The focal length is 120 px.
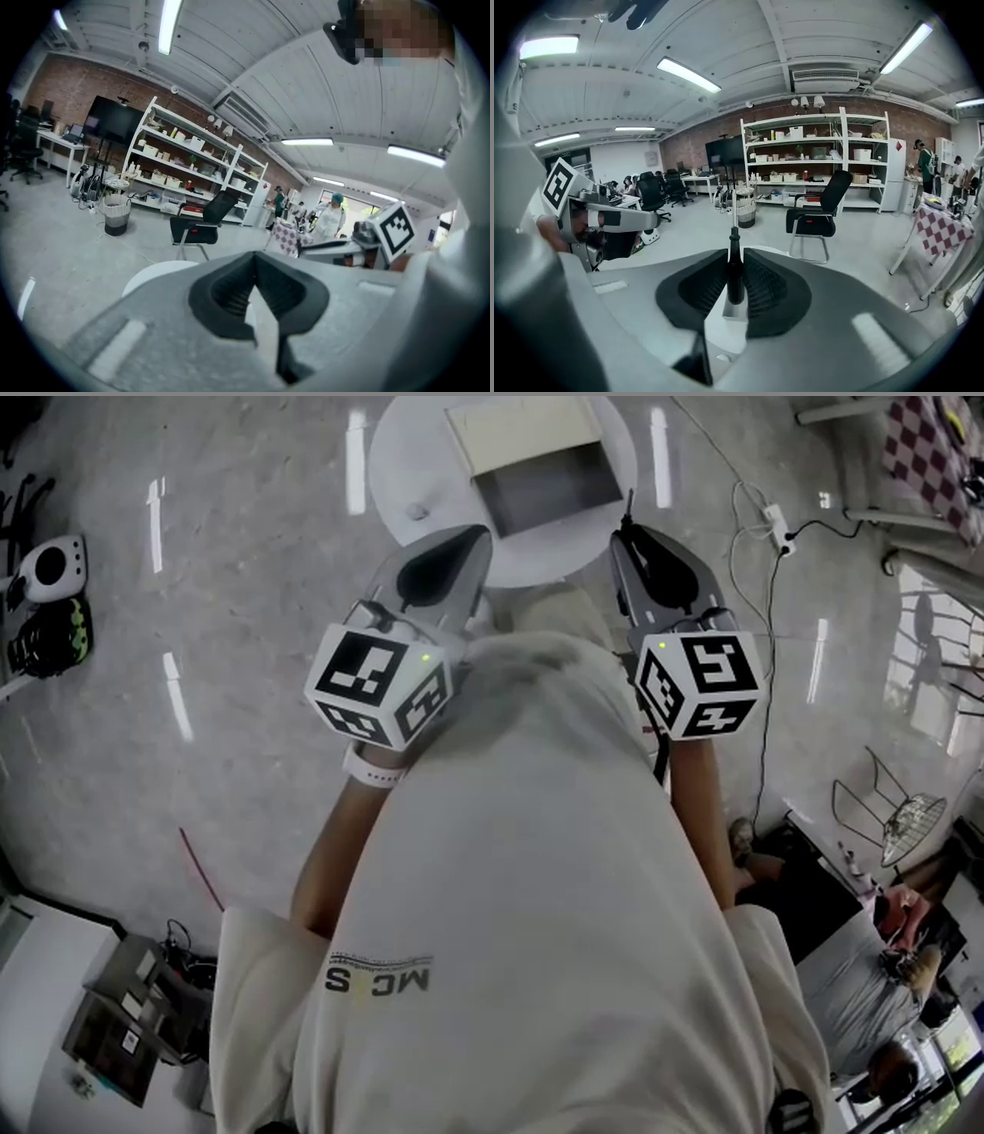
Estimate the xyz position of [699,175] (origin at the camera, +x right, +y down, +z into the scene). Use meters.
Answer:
(-1.249, -0.583, 3.727)

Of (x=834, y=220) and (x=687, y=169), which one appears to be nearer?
(x=834, y=220)

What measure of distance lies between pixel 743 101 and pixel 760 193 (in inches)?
100.33

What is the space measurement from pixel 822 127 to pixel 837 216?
1951 mm

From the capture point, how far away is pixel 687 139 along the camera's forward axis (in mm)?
3979

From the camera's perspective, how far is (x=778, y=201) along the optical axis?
8.189 feet

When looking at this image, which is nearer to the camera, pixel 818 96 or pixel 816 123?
pixel 818 96

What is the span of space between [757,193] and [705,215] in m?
1.450

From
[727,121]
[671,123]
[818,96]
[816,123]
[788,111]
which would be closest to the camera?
[818,96]

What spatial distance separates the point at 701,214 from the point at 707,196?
1455mm

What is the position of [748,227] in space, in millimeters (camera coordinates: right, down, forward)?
(199, 610, 1995)

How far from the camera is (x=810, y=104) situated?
1957mm

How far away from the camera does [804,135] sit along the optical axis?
89.62 inches

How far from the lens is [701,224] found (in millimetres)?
2346

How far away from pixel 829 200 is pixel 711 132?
3.673 meters

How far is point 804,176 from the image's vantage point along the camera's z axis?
2254 mm

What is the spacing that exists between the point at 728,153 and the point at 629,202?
2536 millimetres

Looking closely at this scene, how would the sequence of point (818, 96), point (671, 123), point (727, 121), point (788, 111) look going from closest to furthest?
point (818, 96)
point (788, 111)
point (727, 121)
point (671, 123)

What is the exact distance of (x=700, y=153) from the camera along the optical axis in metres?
3.873

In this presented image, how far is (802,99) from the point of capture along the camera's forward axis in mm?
1764

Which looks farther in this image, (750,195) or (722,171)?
(722,171)

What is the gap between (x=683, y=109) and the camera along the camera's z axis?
9.669 ft

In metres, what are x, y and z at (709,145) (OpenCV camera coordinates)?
(-0.865, -1.442, 3.334)
